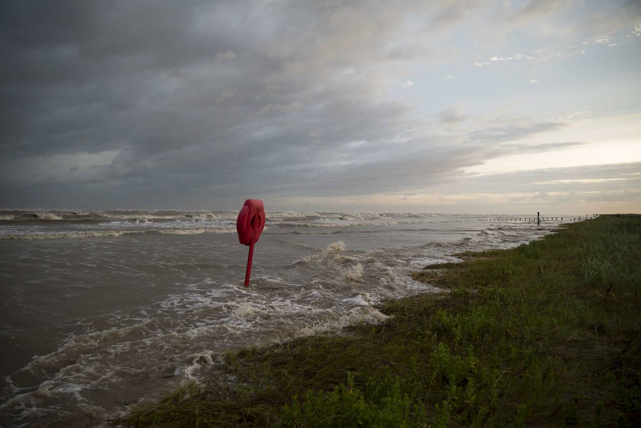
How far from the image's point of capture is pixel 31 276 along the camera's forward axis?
342 inches

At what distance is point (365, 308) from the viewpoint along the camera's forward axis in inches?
247

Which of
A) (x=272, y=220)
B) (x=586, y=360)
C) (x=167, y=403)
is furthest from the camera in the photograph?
(x=272, y=220)

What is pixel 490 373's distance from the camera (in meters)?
3.33

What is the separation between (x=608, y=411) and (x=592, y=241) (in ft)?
46.0

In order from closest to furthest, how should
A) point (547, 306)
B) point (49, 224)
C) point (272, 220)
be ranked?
point (547, 306) → point (49, 224) → point (272, 220)

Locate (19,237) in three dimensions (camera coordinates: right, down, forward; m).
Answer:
(-17.97, 1.38, 18.38)

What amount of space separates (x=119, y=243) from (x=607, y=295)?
1983cm

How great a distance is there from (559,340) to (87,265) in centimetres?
1282

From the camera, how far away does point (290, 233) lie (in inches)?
1113

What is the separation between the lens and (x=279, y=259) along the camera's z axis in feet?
44.0

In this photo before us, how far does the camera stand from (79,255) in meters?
12.4

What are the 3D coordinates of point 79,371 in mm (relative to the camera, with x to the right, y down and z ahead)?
(-3036, 1978, 3875)

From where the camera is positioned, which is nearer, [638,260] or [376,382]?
[376,382]

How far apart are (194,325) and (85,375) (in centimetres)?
189

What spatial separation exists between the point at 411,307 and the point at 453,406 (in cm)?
342

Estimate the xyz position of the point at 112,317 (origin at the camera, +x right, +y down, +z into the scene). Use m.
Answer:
(-3.94, 1.96, 5.82)

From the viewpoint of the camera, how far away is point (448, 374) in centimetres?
325

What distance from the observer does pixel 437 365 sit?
333 cm

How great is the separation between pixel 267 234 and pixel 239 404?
24.3 m

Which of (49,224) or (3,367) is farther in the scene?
(49,224)

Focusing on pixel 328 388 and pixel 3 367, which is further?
pixel 3 367

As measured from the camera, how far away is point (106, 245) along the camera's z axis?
15891 mm
